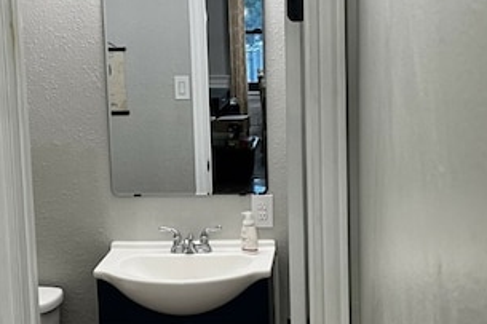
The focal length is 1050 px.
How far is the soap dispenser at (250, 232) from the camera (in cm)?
372.9
